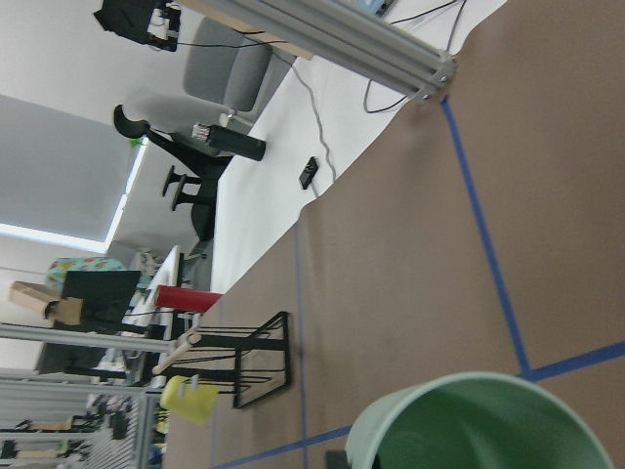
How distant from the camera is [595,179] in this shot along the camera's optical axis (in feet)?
1.290

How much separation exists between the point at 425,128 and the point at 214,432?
0.818 m

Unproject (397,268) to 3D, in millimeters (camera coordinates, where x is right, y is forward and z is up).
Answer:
(113, 599, -47)

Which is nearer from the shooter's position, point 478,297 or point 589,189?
point 589,189

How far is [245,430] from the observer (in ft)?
2.917

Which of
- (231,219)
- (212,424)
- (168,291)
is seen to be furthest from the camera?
(231,219)

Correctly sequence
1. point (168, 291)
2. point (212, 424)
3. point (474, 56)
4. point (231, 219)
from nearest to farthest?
point (474, 56), point (212, 424), point (168, 291), point (231, 219)

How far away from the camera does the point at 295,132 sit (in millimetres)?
1260

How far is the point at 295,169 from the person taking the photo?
3.945 feet

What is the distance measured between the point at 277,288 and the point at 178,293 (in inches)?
21.84

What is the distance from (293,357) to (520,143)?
515 mm

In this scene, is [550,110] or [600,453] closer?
[600,453]

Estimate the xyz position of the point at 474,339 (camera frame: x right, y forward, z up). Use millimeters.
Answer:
(168, 469, -111)

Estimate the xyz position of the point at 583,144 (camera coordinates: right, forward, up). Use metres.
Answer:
(0.247, 0.409, 0.081)

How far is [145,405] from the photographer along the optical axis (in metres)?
1.891

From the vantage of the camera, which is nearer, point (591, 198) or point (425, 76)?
point (591, 198)

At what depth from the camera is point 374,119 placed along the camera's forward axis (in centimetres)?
91.5

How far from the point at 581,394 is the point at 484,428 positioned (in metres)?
0.227

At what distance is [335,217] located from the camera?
768mm

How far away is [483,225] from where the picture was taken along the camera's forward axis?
490 mm

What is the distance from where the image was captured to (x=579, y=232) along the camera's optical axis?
39.7 centimetres

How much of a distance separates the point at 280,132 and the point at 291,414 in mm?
860

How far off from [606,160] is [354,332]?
0.387m
